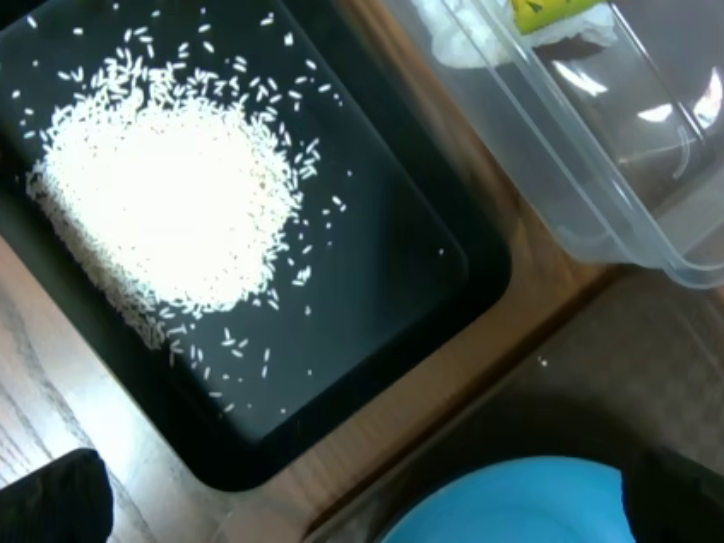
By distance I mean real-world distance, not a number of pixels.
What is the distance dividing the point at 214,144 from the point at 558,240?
0.647 feet

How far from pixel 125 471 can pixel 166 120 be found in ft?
0.603

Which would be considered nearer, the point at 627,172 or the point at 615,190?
the point at 615,190

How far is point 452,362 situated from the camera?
311 millimetres

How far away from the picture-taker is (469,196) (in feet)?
0.998

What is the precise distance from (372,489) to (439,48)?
0.775 ft

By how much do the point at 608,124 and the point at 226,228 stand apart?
0.744 ft

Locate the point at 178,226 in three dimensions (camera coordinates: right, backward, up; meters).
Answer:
(-0.096, -0.290, 0.023)

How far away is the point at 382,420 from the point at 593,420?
0.125 m

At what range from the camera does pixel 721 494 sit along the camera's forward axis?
2.87 inches

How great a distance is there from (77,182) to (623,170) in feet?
0.992

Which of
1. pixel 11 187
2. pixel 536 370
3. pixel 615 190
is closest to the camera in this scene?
pixel 615 190

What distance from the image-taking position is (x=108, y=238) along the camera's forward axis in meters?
0.286

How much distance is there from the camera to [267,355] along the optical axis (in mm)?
295

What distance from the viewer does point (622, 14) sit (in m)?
0.324

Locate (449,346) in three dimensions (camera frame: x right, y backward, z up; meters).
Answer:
(0.049, -0.311, -0.042)

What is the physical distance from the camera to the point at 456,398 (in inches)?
12.26

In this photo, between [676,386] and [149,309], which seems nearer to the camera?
[149,309]

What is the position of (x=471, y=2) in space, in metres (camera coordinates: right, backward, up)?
(0.046, -0.232, 0.112)

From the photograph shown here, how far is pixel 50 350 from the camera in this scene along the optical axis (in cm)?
28.1

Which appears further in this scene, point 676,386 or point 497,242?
point 676,386

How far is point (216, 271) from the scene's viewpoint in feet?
0.959

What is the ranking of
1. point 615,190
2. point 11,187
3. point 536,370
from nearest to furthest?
point 615,190
point 11,187
point 536,370
